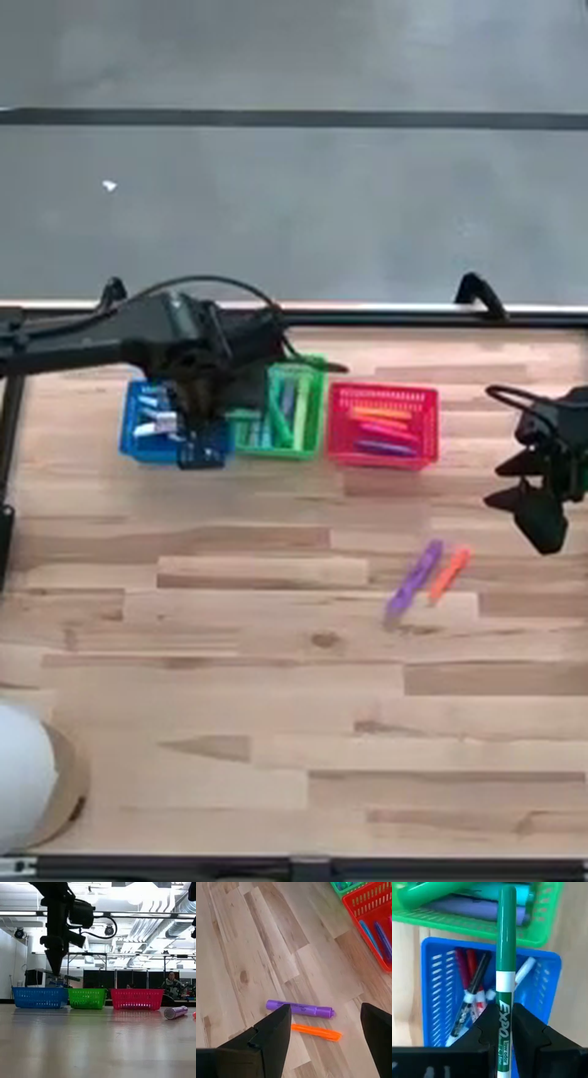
**Need depth of the purple marker seen at 300,1008 from the camera. Measure in cm. Leave out the unit.**
30.1

**Can you tell how far the point at 197,989 is from the camera in cm? Leave out the unit.**
41.2

**Depth estimate for the point at 210,931, please. Measure in cm. Leave out the unit.**
46.1

**Calculate the distance from the point at 379,913 to the orange marker seen at 316,1031. Measure in cm. Leave out the unit.**
24.2

**What's the distance to the point at 231,995 from the camera position in cm? Leave out the unit.**
37.4

**The orange marker seen at 316,1031: less than 13 cm from camera?**
Nope

**Which object, the point at 282,940 or the point at 383,923, has more distance to the camera?**
point at 282,940

**How far off is the point at 383,923 from the purple marker seen at 300,1008 in cm? Leave out the unit.**
21.2

